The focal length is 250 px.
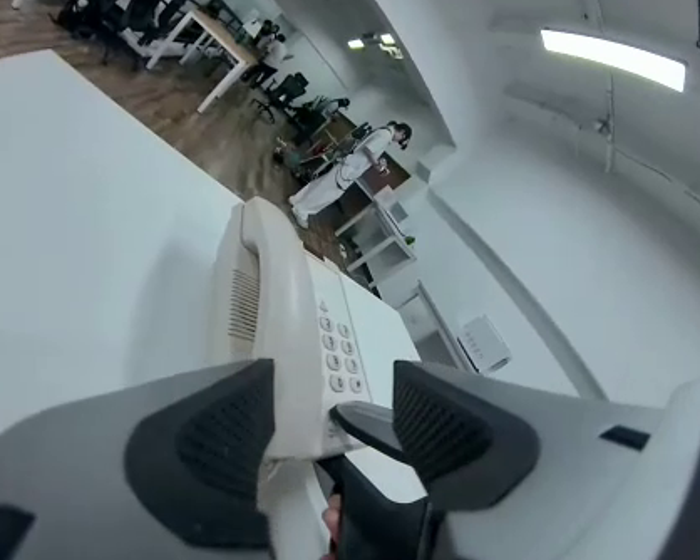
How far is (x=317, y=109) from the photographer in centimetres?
454.2

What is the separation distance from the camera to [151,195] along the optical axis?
0.20 m

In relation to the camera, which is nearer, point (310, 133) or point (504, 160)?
point (504, 160)

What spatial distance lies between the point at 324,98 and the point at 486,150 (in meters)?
3.58

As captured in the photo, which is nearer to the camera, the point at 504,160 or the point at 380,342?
the point at 380,342

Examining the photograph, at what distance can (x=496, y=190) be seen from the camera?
8.441ft

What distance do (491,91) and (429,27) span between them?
1.20 m

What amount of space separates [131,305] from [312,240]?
2.49 m

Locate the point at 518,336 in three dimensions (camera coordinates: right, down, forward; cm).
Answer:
(146.8, 52.5, 203.2)

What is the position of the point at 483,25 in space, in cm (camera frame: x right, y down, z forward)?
(159.8, -279.4, 184.2)

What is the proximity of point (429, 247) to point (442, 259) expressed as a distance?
0.822 feet

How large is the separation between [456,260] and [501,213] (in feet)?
2.32

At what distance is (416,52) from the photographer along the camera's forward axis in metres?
2.01

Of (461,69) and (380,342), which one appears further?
(461,69)

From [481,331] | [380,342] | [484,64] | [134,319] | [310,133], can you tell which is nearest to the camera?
[134,319]

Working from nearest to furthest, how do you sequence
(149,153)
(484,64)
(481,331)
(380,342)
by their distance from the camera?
(149,153) < (380,342) < (481,331) < (484,64)

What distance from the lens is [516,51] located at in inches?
73.30

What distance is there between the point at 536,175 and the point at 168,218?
3.24 m

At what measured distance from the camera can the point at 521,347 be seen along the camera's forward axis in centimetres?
198.1

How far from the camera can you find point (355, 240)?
3.72 meters

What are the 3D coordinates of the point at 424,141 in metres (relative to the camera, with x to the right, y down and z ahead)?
(1.243, -2.205, 3.650)

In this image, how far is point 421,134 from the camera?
3752 mm

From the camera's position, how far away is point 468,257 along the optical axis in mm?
2626
